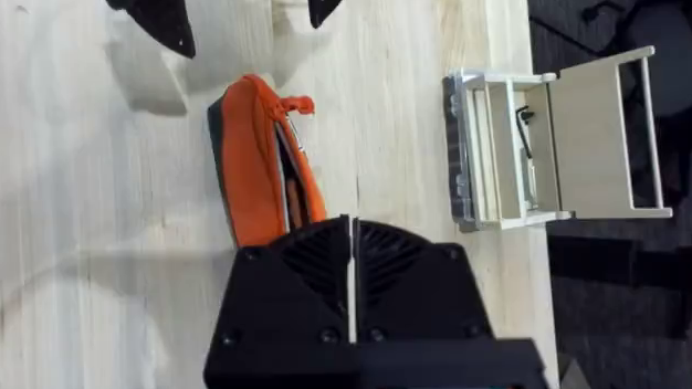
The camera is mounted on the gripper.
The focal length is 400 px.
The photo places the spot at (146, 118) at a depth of 0.385 m.
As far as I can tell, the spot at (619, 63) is 0.452 m from the camera.
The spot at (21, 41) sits 0.346 m from the camera.
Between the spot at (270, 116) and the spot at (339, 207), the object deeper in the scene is the spot at (339, 207).
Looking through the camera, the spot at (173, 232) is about 0.391 m away.
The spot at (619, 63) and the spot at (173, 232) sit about 0.513 m from each other.
